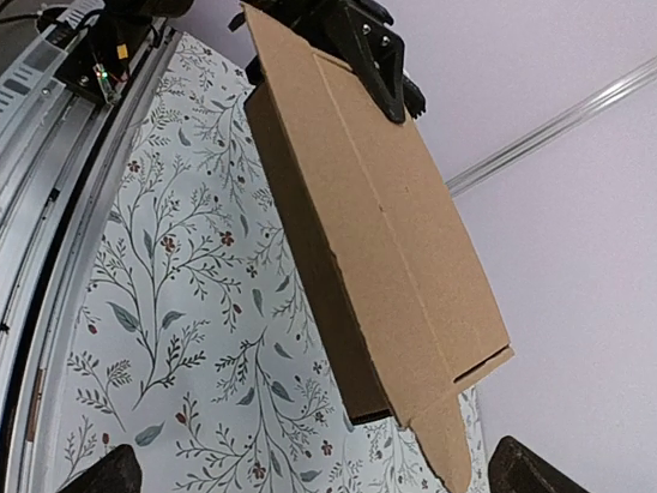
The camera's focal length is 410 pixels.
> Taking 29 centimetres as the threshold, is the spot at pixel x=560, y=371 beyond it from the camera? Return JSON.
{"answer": true}
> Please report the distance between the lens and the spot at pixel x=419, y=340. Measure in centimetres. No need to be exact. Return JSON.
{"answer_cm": 14}
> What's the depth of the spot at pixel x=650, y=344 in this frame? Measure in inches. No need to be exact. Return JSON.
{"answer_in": 21}
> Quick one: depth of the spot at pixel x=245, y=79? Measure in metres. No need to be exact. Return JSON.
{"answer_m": 0.62}
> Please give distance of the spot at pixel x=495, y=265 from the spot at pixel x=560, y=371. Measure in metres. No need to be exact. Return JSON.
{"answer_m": 0.27}
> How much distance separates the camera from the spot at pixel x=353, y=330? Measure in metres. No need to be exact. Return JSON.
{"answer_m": 0.16}
